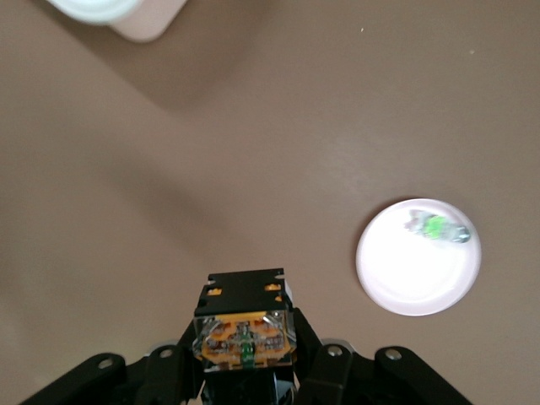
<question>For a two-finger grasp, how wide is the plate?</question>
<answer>approx. 0.199 meters</answer>
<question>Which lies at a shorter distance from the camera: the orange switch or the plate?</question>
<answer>the orange switch</answer>
